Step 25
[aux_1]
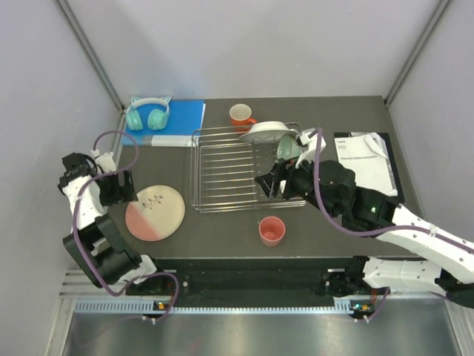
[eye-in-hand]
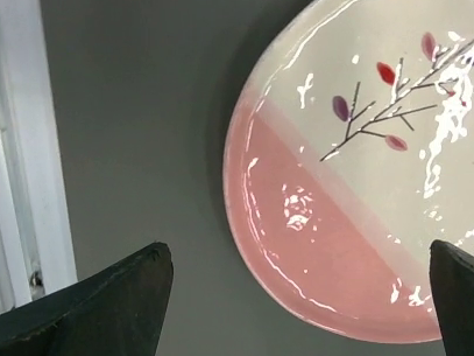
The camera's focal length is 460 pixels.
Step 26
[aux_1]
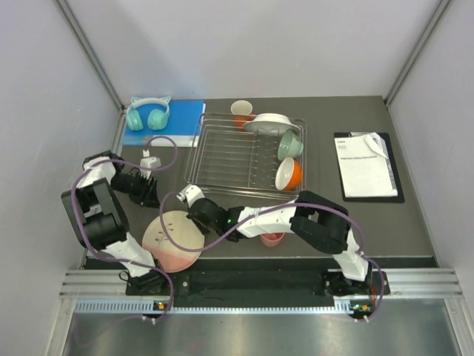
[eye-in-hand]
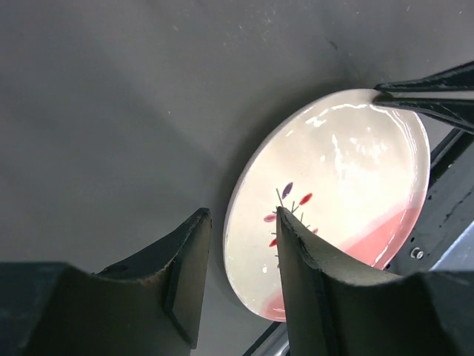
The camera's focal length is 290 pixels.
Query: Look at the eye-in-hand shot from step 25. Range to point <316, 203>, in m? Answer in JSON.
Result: {"result_m": 0.233}
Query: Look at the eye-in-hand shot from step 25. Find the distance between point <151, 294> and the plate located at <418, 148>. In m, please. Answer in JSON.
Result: {"result_m": 0.154}
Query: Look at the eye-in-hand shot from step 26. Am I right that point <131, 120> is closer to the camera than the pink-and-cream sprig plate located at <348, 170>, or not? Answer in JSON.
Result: {"result": true}
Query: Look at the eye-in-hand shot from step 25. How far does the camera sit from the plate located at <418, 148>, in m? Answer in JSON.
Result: {"result_m": 0.222}
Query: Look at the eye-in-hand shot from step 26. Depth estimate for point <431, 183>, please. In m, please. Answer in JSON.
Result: {"result_m": 0.316}
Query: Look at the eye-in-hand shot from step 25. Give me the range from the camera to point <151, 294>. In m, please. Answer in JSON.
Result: {"result_m": 0.133}
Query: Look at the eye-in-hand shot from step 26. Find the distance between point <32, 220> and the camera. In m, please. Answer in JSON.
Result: {"result_m": 0.153}
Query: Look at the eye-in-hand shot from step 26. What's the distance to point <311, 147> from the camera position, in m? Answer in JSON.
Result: {"result_m": 0.212}
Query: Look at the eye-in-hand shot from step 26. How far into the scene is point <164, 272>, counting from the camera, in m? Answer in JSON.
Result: {"result_m": 0.071}
